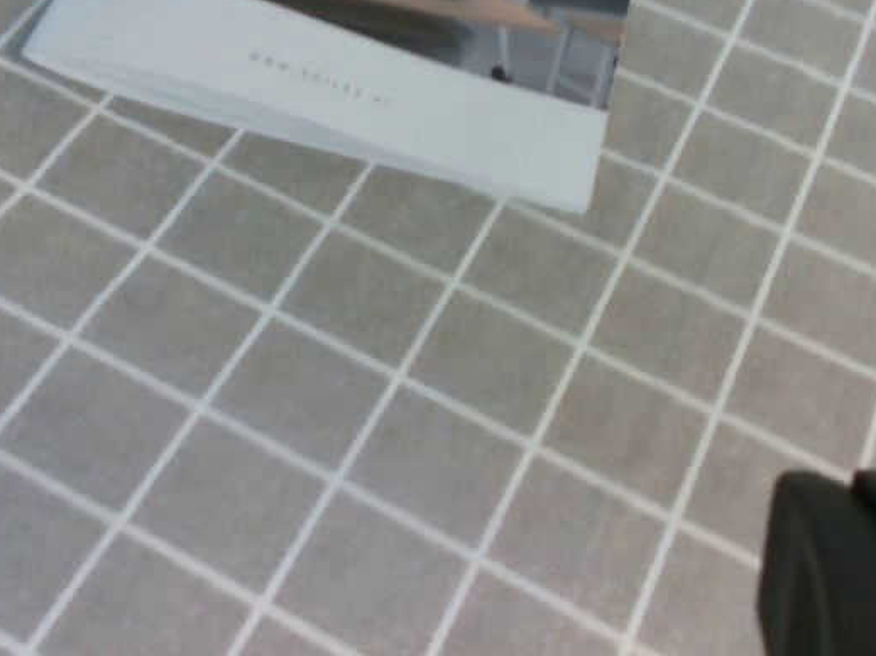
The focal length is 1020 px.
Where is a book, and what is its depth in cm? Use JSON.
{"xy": [401, 5], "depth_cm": 39.7}
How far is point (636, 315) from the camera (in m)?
0.352
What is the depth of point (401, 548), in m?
0.304
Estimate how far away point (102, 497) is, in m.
0.301
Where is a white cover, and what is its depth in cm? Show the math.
Location: (195, 48)
Opposite edges: (50, 7), (595, 163)
Apparent size = sqrt((595 - 50)**2 + (163 - 7)**2) = 567 px
Real size ~ 20.7 cm
Depth = focal length * real size / apparent size = 1020 * 20.7 / 567 = 37.2 cm
